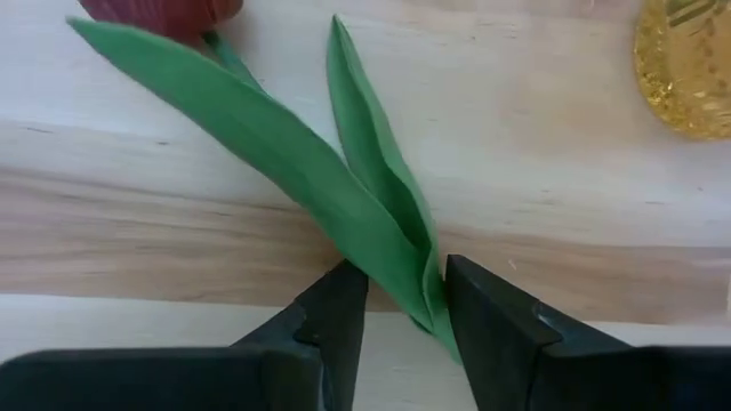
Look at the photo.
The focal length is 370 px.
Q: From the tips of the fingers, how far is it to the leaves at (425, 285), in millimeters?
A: roughly 7 millimeters
